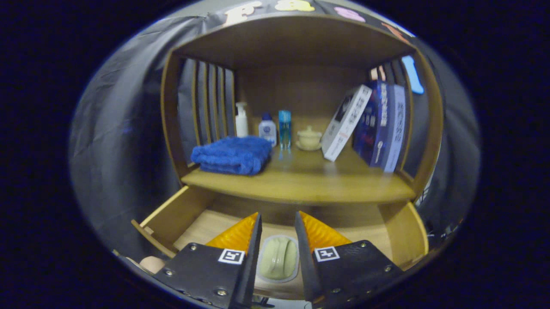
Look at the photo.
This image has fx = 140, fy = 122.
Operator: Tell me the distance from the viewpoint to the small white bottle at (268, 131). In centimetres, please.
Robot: 46.4 cm
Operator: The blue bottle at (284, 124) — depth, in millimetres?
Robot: 427 mm
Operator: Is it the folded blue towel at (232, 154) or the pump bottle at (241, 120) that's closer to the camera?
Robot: The folded blue towel
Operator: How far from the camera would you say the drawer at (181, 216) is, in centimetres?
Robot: 24.9 cm
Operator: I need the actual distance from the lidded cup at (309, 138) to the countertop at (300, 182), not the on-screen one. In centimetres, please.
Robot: 19.4 cm
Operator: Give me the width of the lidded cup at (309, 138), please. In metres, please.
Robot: 0.076 m
